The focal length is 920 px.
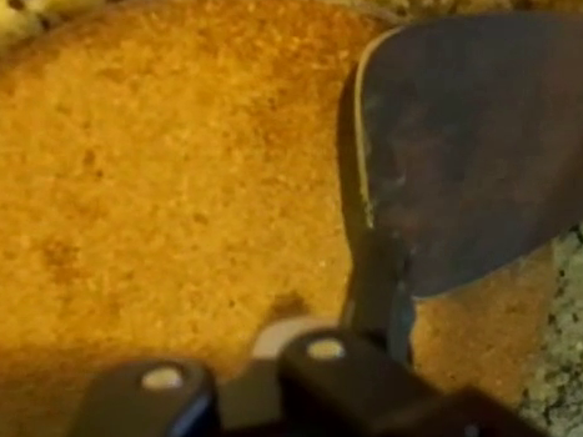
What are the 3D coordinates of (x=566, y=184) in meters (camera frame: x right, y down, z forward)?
(0.078, -0.010, 0.254)

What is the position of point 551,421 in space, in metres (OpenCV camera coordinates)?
(0.087, 0.069, 0.302)

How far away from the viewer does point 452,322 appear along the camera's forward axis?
269mm

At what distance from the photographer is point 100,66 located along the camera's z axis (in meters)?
0.226

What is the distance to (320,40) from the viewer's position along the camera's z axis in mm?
233

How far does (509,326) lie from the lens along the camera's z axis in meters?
0.273

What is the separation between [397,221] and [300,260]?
0.112 feet

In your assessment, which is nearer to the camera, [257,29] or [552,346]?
[257,29]

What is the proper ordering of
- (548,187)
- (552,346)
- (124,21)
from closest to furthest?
(124,21) → (548,187) → (552,346)

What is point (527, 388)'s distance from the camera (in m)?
0.296

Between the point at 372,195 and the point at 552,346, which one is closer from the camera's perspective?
the point at 372,195

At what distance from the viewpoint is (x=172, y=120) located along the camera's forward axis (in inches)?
9.19

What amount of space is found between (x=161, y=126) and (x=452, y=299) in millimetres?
96

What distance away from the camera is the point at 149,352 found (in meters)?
0.253

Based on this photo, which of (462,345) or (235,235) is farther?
(462,345)

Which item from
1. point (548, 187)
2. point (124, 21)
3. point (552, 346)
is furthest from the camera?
point (552, 346)

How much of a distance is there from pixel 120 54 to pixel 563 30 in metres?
0.114

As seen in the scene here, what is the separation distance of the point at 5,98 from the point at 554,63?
0.447ft

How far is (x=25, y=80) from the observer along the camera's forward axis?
224 millimetres

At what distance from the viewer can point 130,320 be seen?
0.250 m

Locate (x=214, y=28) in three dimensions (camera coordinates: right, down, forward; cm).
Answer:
(-1.8, -4.6, 22.7)

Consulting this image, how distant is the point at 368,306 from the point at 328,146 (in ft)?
0.378

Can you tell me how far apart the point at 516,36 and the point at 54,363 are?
0.145 meters
